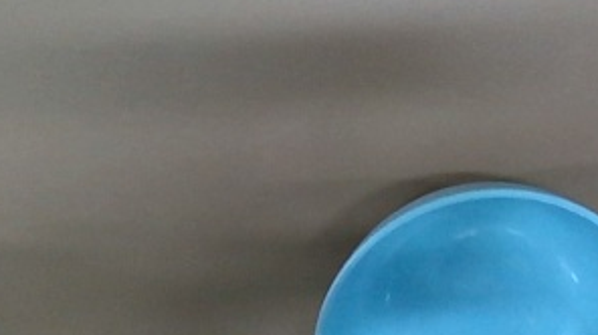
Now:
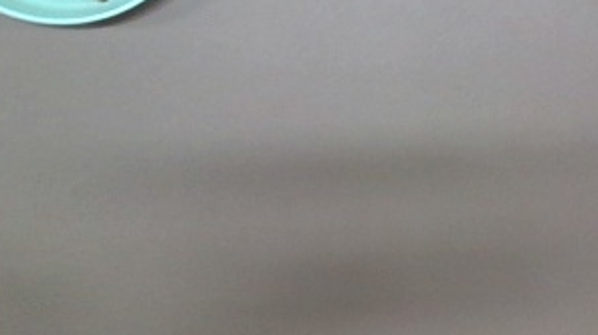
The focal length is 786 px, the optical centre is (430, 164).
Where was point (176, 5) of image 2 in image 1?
out of view
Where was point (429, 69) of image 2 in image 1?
out of view
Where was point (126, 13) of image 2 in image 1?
out of view
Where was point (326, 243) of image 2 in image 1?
out of view
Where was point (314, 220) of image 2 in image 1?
out of view
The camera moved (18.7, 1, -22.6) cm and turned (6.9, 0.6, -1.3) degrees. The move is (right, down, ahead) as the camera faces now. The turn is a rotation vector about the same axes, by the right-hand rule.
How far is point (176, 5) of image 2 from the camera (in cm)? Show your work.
Match in image 1: out of view, so can't triangulate
Depth ≈ 52.6 cm
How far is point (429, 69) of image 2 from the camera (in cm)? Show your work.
Match in image 1: out of view, so can't triangulate
Depth ≈ 54.5 cm
